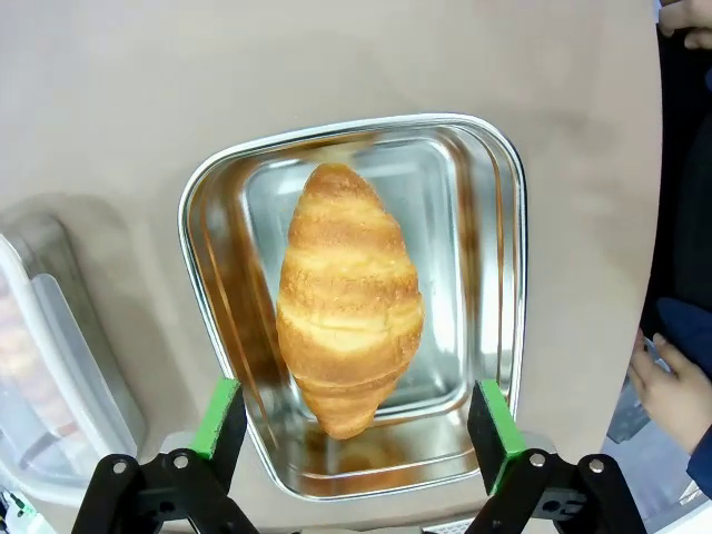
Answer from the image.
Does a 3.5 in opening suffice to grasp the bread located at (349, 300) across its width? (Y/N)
Y.
